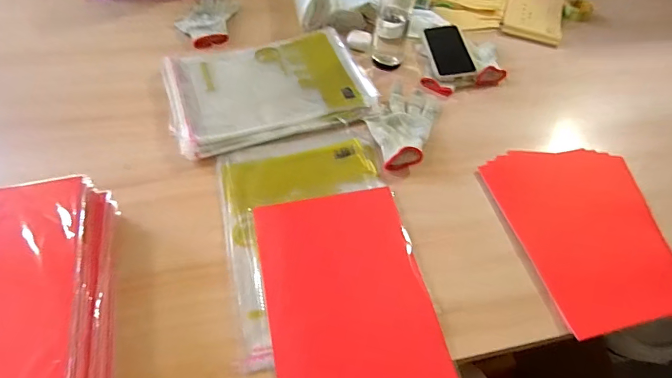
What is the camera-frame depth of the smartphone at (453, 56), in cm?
81.2
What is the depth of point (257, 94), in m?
0.708
